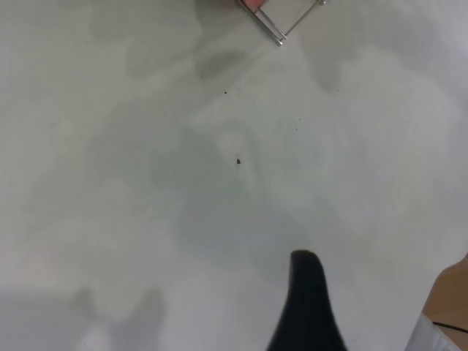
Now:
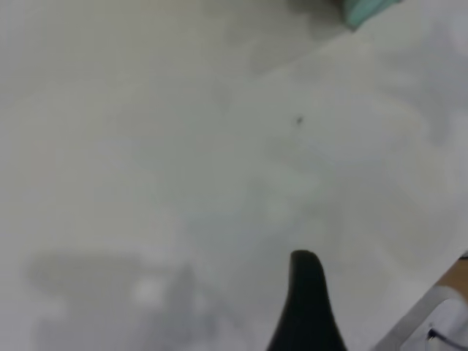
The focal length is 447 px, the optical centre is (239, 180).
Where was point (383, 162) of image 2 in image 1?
[335, 198]
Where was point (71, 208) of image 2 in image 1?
out of view
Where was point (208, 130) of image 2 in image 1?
[121, 202]
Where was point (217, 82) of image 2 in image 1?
[121, 135]
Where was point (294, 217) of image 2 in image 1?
[251, 291]
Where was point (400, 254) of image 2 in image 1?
[374, 303]
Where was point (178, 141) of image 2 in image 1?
[80, 227]
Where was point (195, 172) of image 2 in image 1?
[113, 265]
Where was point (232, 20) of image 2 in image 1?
[126, 50]
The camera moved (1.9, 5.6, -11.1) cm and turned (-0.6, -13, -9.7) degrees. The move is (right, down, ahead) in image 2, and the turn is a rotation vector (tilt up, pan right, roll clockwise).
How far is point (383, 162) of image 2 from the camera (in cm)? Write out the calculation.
In image 1: (335, 198)
Lens distortion: small
Without the rotation = (335, 198) rotated by (0.6, 13, 9.7) degrees = (443, 221)
Shift in x = 443 - 383 = 60 px
Pixels from centre = 443 - 239 = 204 px
Depth = (focal length * move right - pixels from centre * move ahead) / shift = (447 * 1.9 - 204 * (-11.1)) / 60 = (849.3 - (-2264.4)) / 60 = 3113.7 / 60 = 51.9 cm
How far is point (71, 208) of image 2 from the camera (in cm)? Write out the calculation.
In image 1: out of view, so can't triangulate
Depth by eye ≈ 41.7 cm
